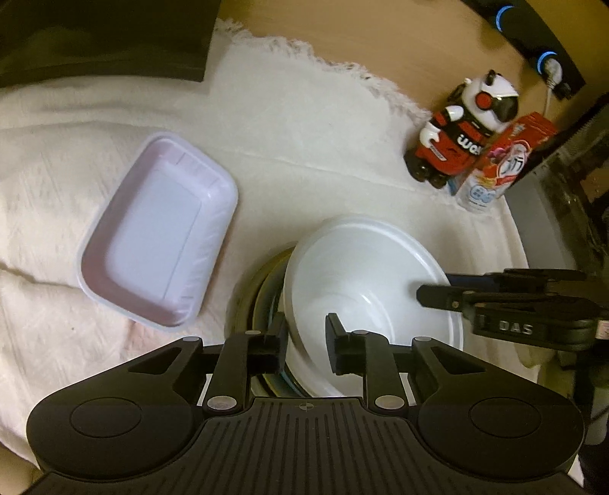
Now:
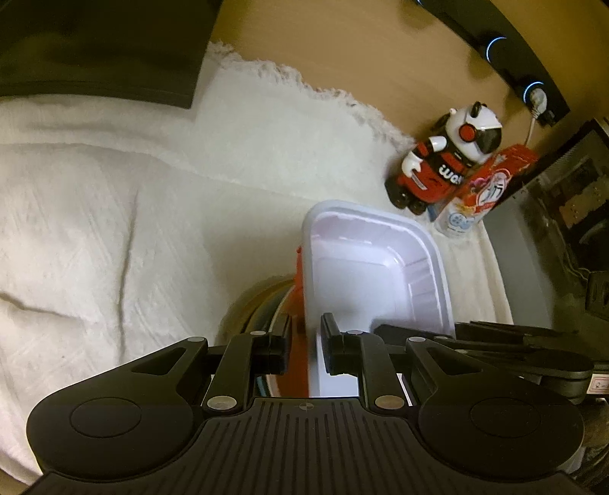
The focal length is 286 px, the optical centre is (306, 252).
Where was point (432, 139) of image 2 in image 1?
[449, 109]
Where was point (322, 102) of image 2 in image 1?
[335, 74]
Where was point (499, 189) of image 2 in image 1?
[519, 163]
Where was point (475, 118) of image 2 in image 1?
[491, 87]
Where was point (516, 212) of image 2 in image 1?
[538, 188]
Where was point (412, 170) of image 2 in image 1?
[430, 140]
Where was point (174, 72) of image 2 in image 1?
[184, 47]
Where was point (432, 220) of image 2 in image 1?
[453, 194]
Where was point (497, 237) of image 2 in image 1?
[519, 213]
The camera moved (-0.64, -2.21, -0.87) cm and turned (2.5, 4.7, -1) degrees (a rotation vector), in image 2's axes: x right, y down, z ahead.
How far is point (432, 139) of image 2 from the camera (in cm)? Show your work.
In image 1: (449, 109)
Lens distortion: too large to triangulate
Depth by eye ≈ 38.4 cm
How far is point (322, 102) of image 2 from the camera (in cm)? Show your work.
In image 1: (335, 74)
Lens distortion: too large to triangulate
Depth by eye ≈ 39.3 cm
